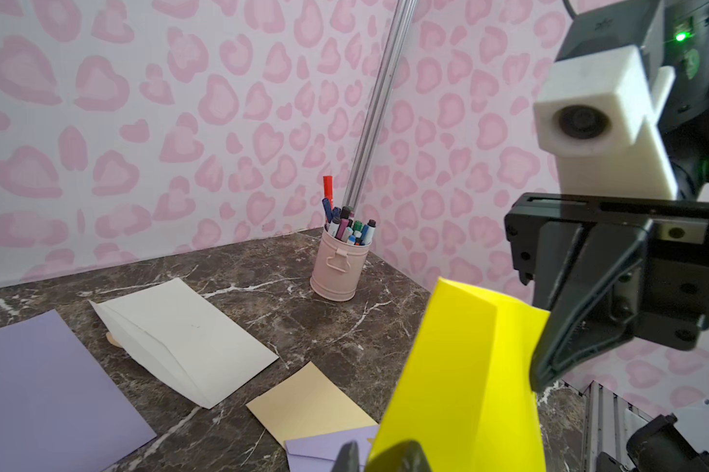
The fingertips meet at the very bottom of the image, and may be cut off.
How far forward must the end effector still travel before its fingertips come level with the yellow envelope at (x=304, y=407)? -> 23.4 cm
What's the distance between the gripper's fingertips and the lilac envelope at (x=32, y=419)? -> 39.5 cm
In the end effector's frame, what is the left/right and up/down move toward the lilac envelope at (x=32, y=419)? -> Left: 32.7 cm; down: 16.2 cm
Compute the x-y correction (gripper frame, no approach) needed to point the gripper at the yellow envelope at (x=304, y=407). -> Left: 9.9 cm; down: 23.8 cm
